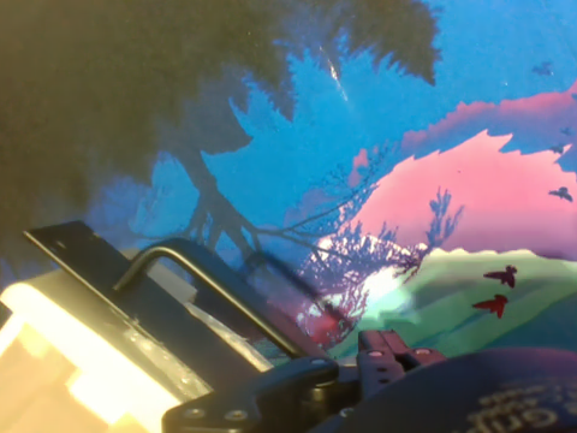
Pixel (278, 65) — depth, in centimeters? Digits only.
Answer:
34.8
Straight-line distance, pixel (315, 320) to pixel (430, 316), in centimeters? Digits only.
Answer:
7.5
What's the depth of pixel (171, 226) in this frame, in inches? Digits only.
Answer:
14.6
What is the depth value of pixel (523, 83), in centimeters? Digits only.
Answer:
32.8
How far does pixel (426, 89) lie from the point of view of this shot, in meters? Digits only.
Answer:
0.336
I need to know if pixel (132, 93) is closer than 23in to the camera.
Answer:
yep
